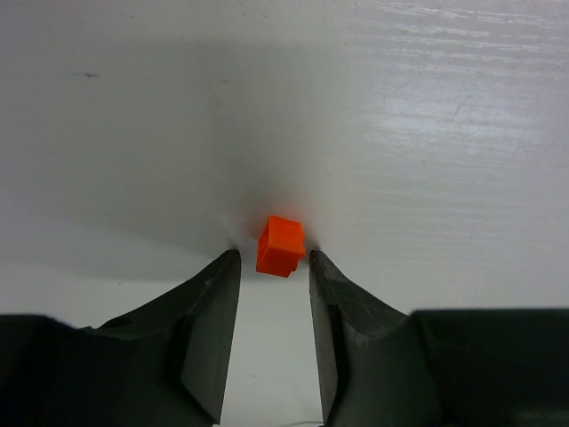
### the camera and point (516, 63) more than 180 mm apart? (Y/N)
N.

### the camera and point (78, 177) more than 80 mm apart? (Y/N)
Y.

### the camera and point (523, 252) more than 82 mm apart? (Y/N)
Y.

